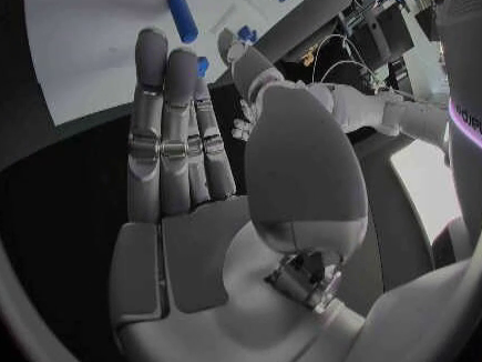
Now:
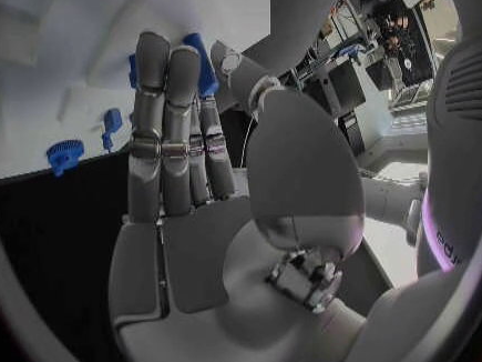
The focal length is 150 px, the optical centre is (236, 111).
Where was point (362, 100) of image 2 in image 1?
[411, 46]
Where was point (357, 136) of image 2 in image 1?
[408, 89]
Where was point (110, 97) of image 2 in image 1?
[246, 17]
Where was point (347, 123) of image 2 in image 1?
[397, 74]
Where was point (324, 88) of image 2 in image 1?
[372, 32]
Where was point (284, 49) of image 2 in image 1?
out of view
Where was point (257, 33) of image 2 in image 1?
out of view
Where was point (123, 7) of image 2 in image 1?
out of view
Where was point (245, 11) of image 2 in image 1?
out of view
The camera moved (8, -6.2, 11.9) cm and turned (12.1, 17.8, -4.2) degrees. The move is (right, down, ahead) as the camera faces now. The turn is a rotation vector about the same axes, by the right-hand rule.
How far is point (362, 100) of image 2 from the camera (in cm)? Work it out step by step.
Same point in image 1: (411, 46)
Lens distortion: too large to triangulate
Depth by eye ≈ 87.7 cm
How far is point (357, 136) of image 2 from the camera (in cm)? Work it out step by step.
Same point in image 1: (408, 89)
Lens distortion: too large to triangulate
Depth by eye ≈ 274.2 cm
